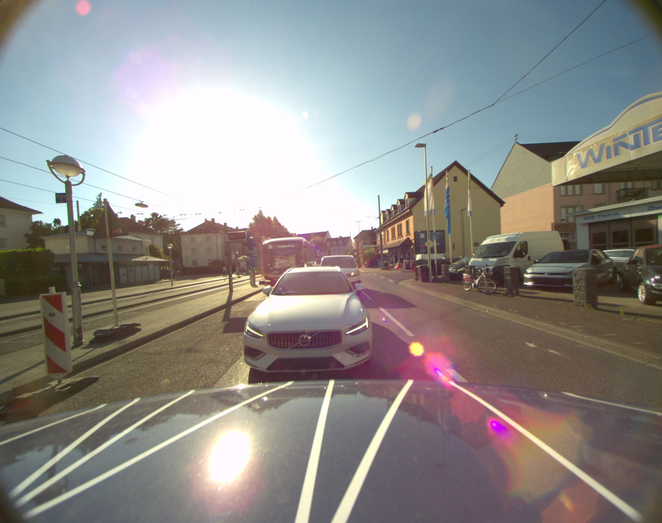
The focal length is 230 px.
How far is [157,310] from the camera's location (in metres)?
9.70

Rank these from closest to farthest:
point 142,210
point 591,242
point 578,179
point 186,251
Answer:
point 578,179, point 142,210, point 591,242, point 186,251

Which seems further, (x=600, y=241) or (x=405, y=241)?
(x=405, y=241)

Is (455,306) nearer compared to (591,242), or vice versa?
(455,306)

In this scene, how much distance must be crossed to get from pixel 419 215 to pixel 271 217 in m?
38.4

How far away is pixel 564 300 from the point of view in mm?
7490

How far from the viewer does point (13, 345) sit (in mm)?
5776

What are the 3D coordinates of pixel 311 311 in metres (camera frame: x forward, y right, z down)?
(3.60, -0.33, 0.73)

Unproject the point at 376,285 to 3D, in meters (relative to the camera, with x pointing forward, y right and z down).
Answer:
(15.14, 2.88, 1.39)

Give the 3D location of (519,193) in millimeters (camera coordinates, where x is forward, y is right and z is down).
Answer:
(34103, 27522, -10290)

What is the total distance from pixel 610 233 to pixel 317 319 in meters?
24.7

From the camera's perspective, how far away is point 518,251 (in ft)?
36.7

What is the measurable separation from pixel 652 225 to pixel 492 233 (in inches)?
639

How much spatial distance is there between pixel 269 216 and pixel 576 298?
185 feet

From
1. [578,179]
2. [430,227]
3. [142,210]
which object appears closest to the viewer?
[578,179]

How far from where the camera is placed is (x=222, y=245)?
5911cm

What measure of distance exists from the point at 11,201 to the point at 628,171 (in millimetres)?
56417

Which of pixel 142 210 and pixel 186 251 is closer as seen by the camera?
pixel 142 210

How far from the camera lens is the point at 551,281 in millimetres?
8291

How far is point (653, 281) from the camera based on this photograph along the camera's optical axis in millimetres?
5684

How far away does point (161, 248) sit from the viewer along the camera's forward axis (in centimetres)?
5840

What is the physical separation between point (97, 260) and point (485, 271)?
32.4 metres

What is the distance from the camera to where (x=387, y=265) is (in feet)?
105
